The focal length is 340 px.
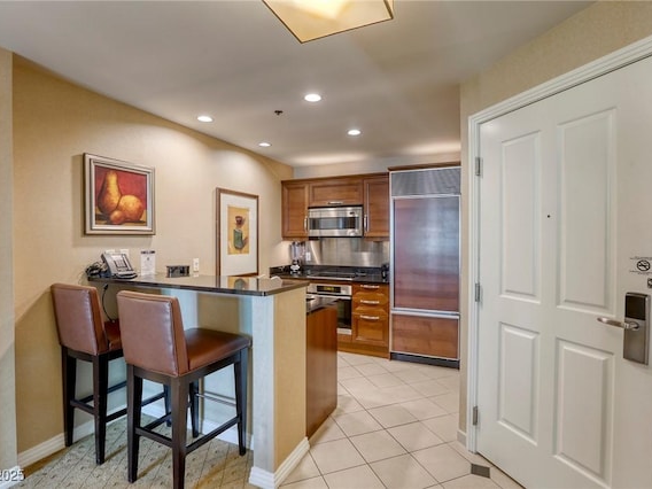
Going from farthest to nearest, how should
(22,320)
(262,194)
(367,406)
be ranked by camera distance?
(262,194) → (367,406) → (22,320)

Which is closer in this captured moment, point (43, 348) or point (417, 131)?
point (43, 348)

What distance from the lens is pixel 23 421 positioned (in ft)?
6.67

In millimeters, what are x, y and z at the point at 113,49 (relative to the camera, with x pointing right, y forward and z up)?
(-1182, 1864, 1080)

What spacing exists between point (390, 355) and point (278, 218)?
235 centimetres

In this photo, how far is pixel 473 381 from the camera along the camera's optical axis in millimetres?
2151

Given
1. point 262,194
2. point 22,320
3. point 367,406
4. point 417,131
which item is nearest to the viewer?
point 22,320

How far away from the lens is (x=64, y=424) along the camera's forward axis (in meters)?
2.22

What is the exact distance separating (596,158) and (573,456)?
4.65 ft

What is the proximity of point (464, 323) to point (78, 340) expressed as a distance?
96.5 inches

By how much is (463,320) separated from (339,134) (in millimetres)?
2213

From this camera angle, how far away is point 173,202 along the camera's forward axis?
3.06 metres

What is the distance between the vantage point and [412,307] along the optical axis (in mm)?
3721

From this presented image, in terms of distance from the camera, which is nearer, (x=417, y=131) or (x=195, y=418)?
(x=195, y=418)

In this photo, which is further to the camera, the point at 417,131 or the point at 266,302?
the point at 417,131

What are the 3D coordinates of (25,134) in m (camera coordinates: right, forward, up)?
(-1.83, 2.05, 0.67)

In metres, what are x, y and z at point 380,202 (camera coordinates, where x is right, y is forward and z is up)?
(0.70, 4.28, 0.54)

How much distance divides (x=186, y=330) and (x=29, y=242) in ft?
3.53

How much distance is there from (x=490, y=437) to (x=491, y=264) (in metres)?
1.07

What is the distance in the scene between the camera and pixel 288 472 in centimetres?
194

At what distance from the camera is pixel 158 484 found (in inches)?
73.7

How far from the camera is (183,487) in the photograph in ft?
5.59

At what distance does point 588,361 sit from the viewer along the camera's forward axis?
61.5 inches
